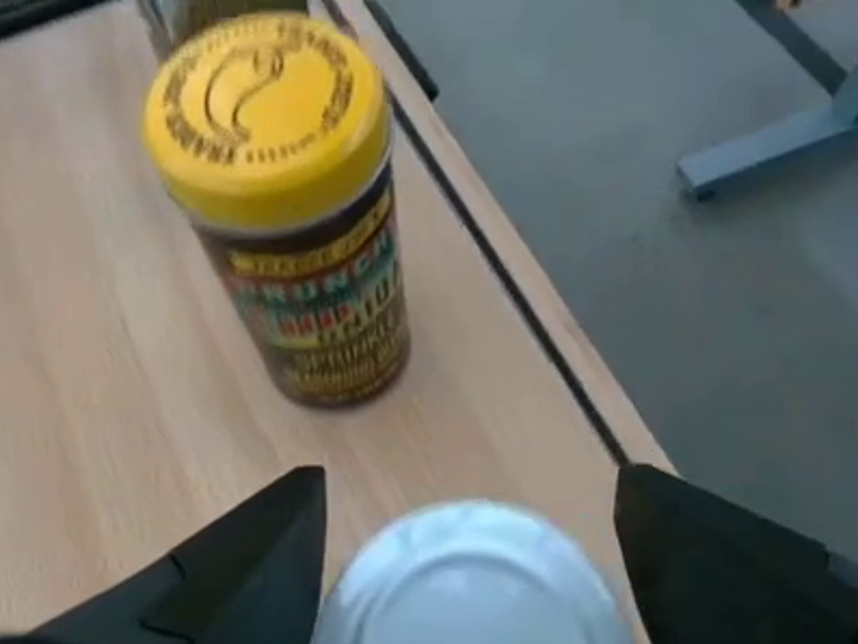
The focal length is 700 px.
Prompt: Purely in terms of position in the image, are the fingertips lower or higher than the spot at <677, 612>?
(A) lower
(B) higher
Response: B

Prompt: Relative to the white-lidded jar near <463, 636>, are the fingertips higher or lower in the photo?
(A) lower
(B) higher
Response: B

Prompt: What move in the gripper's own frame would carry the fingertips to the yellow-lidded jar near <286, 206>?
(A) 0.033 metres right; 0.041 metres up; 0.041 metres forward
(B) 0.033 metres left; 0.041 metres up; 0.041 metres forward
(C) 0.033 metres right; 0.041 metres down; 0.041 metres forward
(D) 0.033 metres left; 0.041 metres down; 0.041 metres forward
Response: B

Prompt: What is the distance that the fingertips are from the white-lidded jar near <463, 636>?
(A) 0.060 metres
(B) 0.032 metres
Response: B

